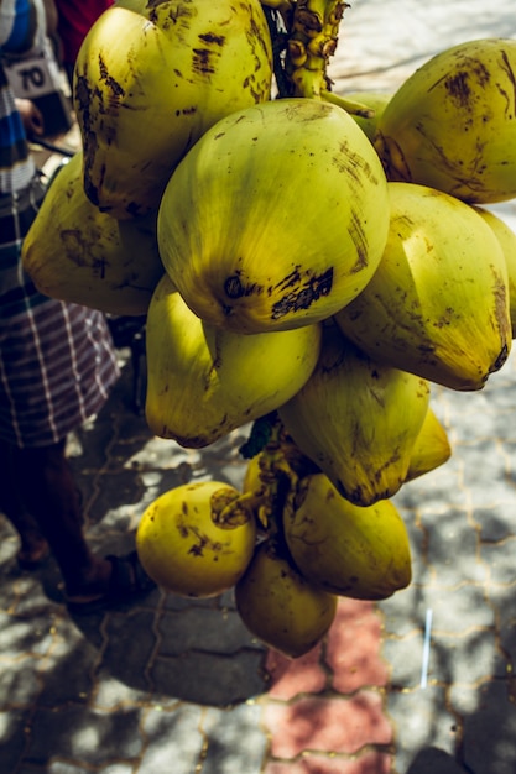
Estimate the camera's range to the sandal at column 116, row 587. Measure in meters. about 2.82 m
